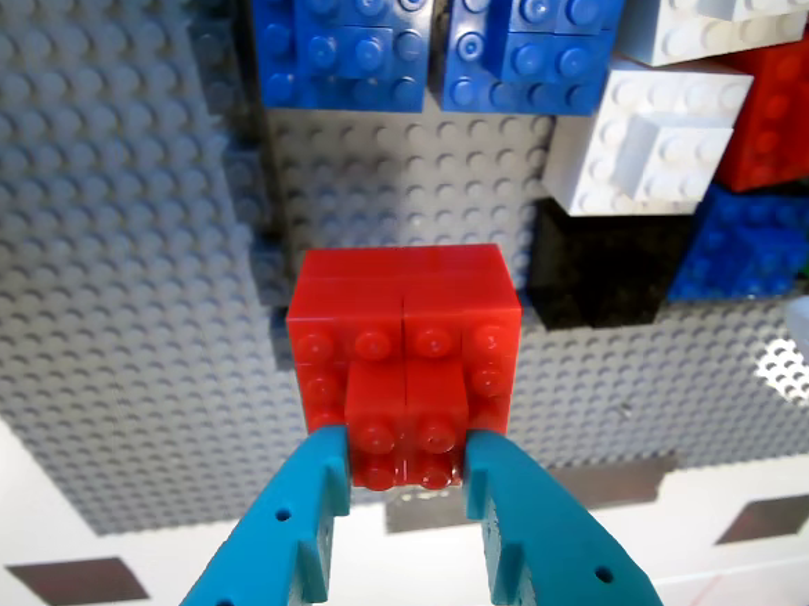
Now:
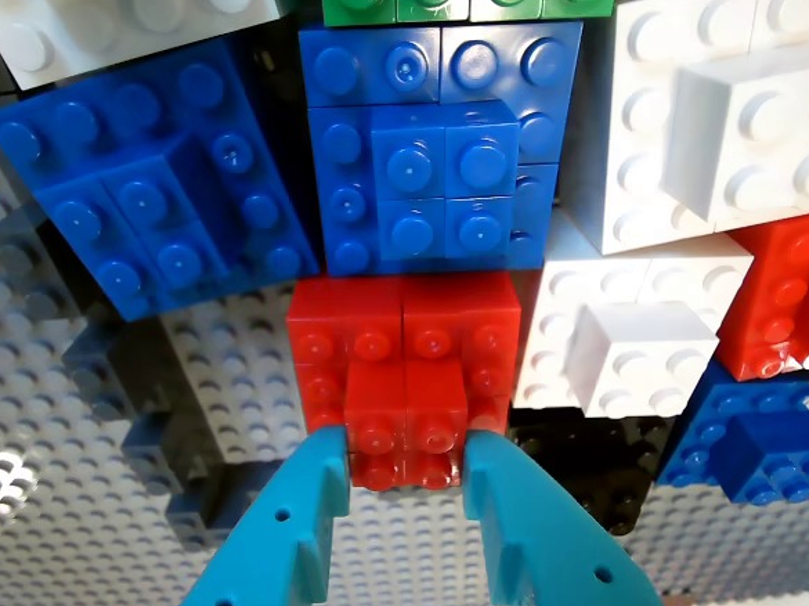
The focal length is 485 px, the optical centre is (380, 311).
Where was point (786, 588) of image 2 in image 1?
[754, 454]
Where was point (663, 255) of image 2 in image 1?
[692, 72]
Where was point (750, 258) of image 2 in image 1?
[751, 77]
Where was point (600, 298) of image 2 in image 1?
[647, 107]
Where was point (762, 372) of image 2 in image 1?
[753, 183]
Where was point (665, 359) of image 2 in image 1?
[695, 145]
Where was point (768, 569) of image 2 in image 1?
[738, 431]
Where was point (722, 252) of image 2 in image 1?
[732, 72]
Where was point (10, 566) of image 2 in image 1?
[86, 427]
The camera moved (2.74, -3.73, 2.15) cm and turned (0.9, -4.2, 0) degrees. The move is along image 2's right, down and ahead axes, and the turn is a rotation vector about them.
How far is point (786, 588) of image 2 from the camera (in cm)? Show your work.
Same point in image 1: (754, 454)
Lens distortion: small
With the camera's turn undone = (754, 454) rotated by (-0.9, 4.2, 0) degrees = (816, 472)
Disparity in y = 472 - 588 = -116 px
Pixels from centre = 472 - 311 = 161 px
Depth = (focal length * move down - pixels from centre * move ahead) / disparity = (485 * (-3.73) - 161 * 2.15) / (-116) = (-1809.05 - 346.15) / (-116) = -2155.2 / (-116) = 18.6 cm
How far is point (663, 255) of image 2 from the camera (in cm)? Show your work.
Same point in image 1: (692, 72)
Lens distortion: small
With the camera's turn undone = (692, 72) rotated by (-0.9, 4.2, 0) degrees = (742, 69)
Disparity in y = 69 - 255 = -186 px
Pixels from centre = 69 - 311 = -242 px
Depth = (focal length * move down - pixels from centre * move ahead) / disparity = (485 * (-3.73) - (-242) * 2.15) / (-186) = (-1809.05 - (-520.3)) / (-186) = -1288.75 / (-186) = 6.9 cm
